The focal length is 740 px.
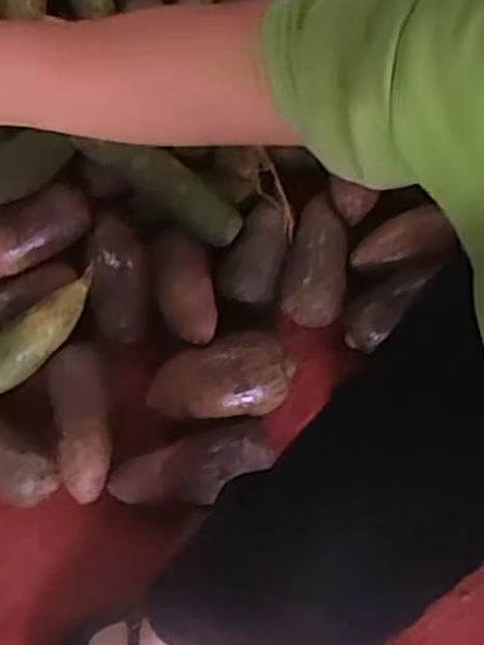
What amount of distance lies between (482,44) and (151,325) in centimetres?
62.8

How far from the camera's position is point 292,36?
37.9cm

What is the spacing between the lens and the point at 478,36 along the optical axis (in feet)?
0.855

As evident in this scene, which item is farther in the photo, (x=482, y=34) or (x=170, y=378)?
(x=170, y=378)

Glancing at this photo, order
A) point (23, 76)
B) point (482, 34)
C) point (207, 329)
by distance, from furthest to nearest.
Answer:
point (207, 329)
point (23, 76)
point (482, 34)

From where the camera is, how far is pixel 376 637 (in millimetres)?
429

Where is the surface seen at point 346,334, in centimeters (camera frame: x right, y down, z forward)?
(12.1, 1.4, 85.3)

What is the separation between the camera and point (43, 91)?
412 millimetres

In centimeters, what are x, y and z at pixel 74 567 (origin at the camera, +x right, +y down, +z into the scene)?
(-18.8, 27.4, 83.8)

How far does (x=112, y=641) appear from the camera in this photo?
72.7 centimetres

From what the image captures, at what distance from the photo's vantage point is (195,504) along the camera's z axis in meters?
0.771

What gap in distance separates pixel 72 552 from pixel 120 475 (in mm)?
109

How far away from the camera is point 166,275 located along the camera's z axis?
2.736 ft

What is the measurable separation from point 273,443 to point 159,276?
0.227 m

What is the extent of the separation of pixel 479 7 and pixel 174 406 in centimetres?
59.9

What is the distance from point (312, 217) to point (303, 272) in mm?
67

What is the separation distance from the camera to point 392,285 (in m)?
0.831

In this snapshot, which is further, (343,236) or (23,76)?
(343,236)

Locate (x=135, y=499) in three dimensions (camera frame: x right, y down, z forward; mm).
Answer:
(-113, 189, 799)

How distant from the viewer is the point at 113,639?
28.62 inches

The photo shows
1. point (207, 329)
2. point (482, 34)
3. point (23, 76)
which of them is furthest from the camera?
point (207, 329)

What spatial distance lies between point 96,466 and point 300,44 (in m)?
0.548
